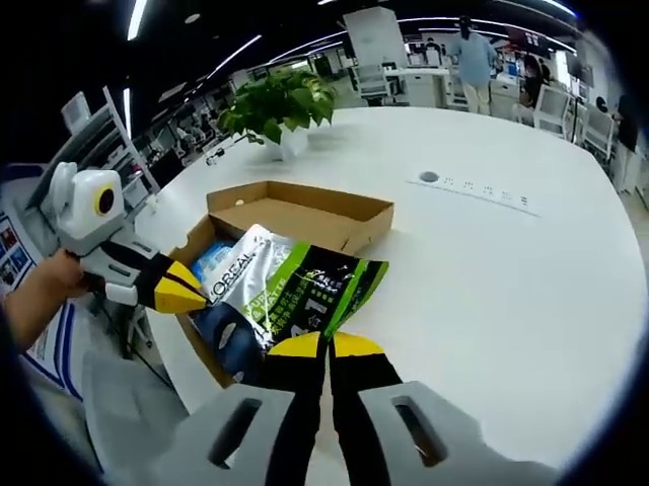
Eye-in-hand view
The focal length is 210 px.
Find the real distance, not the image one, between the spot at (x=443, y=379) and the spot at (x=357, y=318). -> 13.0 cm
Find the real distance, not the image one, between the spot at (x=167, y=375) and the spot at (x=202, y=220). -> 30.7 cm
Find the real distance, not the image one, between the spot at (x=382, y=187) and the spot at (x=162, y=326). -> 54.6 cm
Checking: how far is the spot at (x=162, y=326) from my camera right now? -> 32.3 cm
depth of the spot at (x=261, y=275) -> 17.1 cm
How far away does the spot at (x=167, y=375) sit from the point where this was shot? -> 24.3 cm
